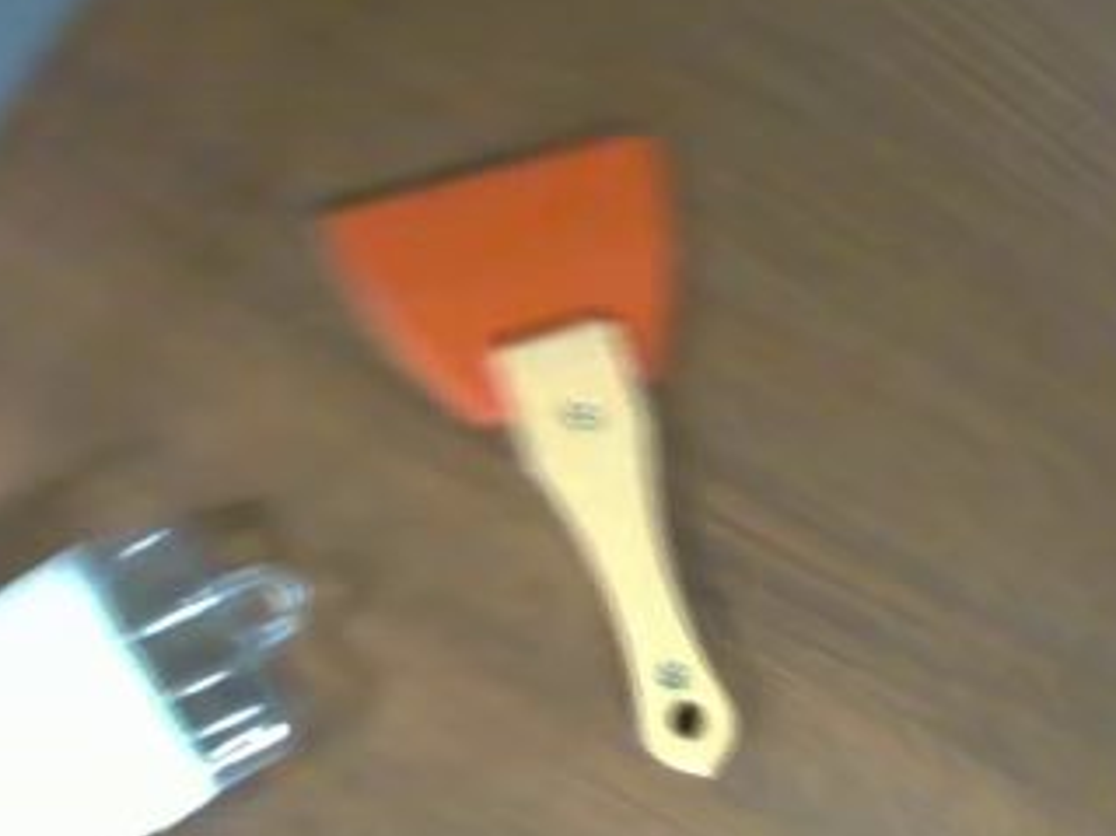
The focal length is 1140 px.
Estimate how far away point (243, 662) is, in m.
0.301
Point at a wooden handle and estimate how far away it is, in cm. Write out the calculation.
Pixel: (585, 431)
Opposite edges: (551, 335), (699, 776)
Apparent span = √((699 - 551)² + (776 - 335)²) = 465 px
Real span ≈ 12.8 cm
Distance = focal length · real span / apparent span = 1140 · 12.8 / 465 = 31.4 cm
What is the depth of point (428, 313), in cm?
31.3
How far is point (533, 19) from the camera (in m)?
0.333
